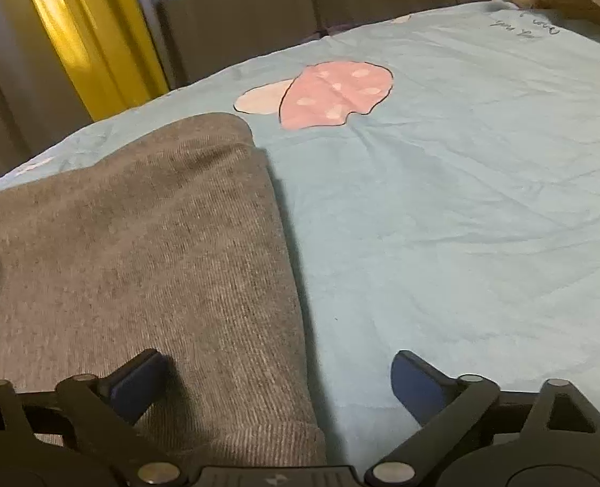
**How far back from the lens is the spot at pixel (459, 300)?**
I'd say 15.8cm.

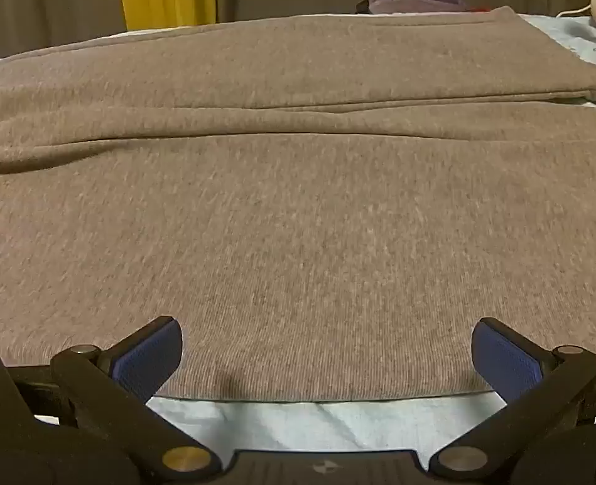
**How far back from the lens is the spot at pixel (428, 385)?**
I'd say 20.2cm.

